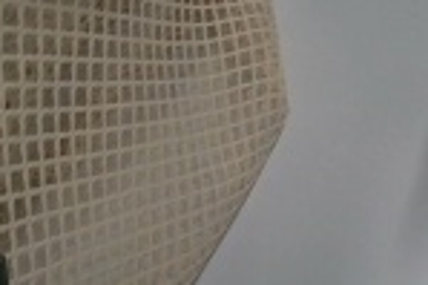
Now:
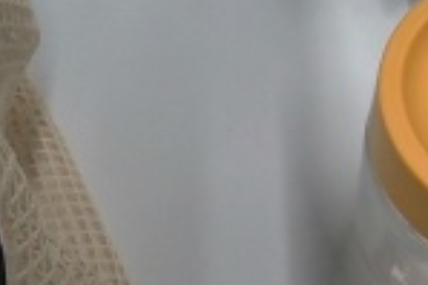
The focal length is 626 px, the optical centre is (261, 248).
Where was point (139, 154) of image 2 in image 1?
[326, 15]
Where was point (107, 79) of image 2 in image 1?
out of view
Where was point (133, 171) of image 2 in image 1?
[316, 26]
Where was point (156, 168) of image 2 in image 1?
[337, 28]
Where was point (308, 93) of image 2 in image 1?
out of view
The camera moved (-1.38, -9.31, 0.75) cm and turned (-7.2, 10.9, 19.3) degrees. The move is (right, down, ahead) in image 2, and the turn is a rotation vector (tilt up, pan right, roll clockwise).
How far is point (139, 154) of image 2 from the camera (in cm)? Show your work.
In image 1: (326, 15)
Lens distortion: small
Without the rotation = (326, 15) rotated by (7.2, -10.9, -19.3) degrees = (109, -70)
Shift in y = -70 - 154 = -224 px
Pixels from centre = -70 - 248 = -318 px
Depth = (focal length × move down - pixels from centre × move ahead) / shift = (626 × (-9.31) - (-318) × 0.75) / (-224) = (-5828.06 - (-238.5)) / (-224) = -5589.56 / (-224) = 25.0 cm
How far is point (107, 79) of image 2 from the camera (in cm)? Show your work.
In image 1: out of view, so can't triangulate
Estimated depth ≈ 26.6 cm
